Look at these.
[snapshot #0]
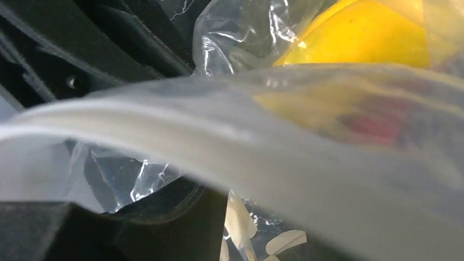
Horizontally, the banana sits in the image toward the right.
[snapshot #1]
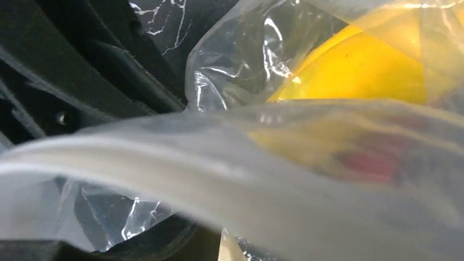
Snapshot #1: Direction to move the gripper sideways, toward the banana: right.
